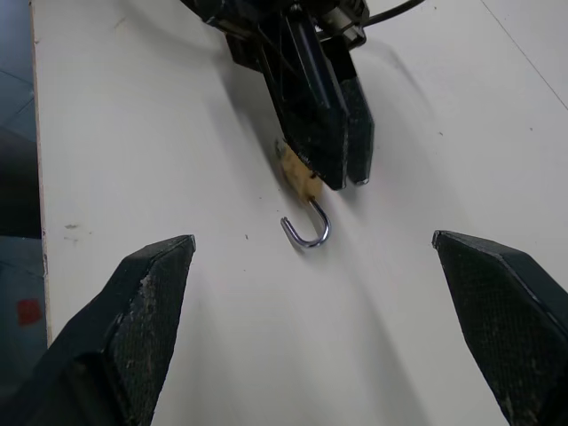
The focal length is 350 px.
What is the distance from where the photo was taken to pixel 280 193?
0.182 metres

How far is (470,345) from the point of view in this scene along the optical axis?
84 millimetres

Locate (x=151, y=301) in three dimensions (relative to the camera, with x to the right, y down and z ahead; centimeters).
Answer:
(-2.7, 1.9, 7.2)

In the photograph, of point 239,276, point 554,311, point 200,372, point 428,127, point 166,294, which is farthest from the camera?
point 428,127

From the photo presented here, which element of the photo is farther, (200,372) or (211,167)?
(211,167)

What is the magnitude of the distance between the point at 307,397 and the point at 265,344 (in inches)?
1.06

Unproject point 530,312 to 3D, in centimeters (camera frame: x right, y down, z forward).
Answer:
(4.7, 1.9, 6.4)

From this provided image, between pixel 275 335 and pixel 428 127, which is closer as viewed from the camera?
pixel 275 335

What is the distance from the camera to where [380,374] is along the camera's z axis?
6.11 inches

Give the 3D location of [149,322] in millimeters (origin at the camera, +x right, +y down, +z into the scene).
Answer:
(-27, 23, 71)

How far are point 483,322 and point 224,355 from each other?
0.316 feet

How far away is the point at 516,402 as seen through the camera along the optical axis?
0.068 meters

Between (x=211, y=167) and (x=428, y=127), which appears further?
(x=428, y=127)

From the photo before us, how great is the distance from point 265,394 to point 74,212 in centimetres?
11.2

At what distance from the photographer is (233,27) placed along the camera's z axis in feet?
0.488

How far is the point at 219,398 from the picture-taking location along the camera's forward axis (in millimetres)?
129

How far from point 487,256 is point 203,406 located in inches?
4.20

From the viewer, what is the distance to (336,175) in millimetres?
164

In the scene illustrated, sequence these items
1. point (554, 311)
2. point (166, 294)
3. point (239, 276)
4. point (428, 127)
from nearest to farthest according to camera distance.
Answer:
point (554, 311) → point (166, 294) → point (239, 276) → point (428, 127)

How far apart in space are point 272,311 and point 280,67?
108 mm

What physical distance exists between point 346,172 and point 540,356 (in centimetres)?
12.6

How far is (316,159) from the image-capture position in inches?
6.42

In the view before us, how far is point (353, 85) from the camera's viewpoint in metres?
0.174
